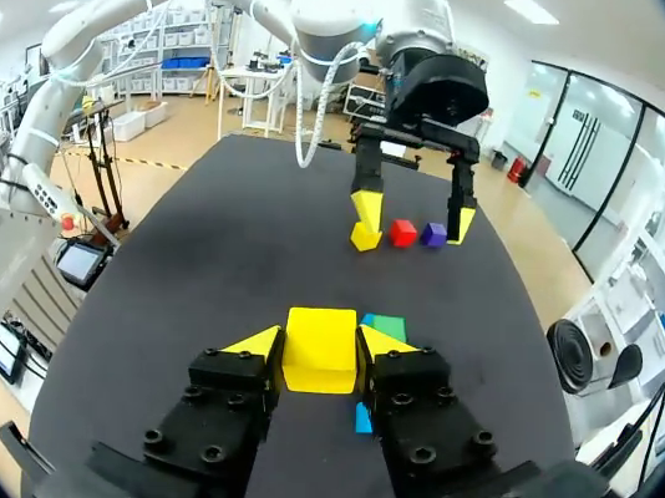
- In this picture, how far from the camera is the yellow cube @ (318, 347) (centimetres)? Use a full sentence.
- The distance between the lens and the yellow cube @ (318, 347) is 10.3 centimetres.
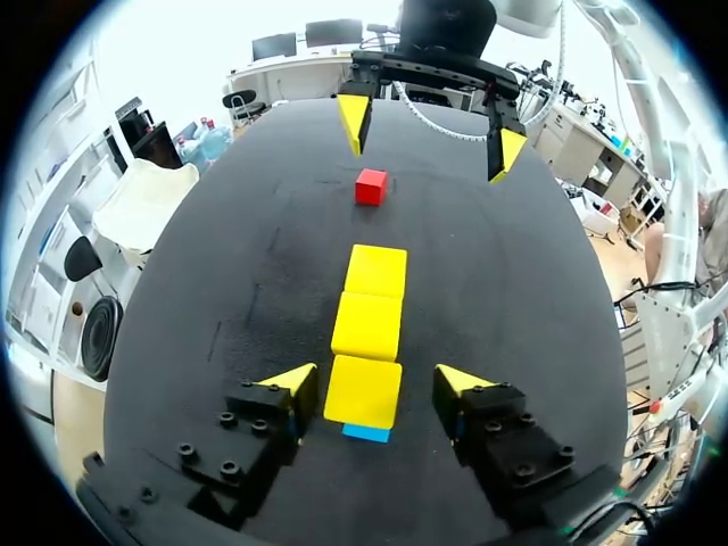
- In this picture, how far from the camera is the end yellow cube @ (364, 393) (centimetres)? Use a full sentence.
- The distance between the lens and the end yellow cube @ (364, 393) is 9.6 centimetres.
